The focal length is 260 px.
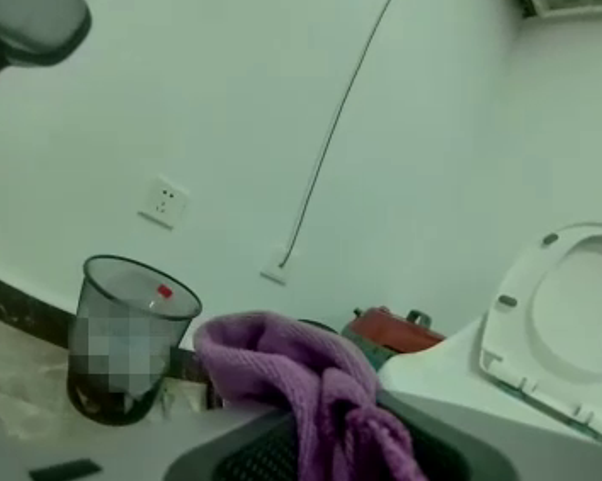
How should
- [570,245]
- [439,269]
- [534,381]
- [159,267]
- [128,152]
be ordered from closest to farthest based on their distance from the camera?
[534,381], [570,245], [128,152], [159,267], [439,269]

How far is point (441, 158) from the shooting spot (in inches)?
37.50

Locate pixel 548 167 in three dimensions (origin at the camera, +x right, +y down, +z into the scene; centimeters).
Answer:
(96.7, -32.1, 73.3)

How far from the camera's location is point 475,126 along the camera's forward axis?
1.023 m

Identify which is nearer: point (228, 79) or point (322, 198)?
point (228, 79)

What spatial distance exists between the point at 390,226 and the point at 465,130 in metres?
0.634

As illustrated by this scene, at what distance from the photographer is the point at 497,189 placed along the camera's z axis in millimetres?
892

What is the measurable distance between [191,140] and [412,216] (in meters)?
0.790

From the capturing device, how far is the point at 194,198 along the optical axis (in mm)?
607

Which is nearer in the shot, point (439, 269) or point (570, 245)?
point (570, 245)

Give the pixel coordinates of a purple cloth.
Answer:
(320, 464)

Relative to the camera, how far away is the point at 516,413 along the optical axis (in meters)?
0.262

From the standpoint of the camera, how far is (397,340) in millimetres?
566

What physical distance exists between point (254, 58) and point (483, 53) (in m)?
1.208

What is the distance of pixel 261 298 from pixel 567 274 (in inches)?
30.13

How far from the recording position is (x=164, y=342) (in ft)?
1.395

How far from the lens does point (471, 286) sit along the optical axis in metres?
0.825

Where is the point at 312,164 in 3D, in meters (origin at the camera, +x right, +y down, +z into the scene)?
(0.028, -0.216, 0.717)
